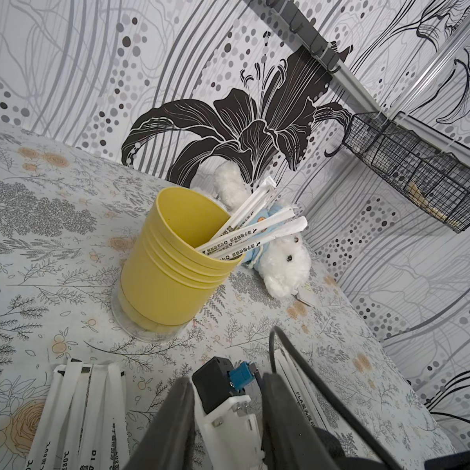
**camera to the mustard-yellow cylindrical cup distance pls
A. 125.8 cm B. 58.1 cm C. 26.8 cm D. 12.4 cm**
C

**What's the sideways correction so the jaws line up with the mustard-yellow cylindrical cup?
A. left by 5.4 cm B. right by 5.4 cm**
A

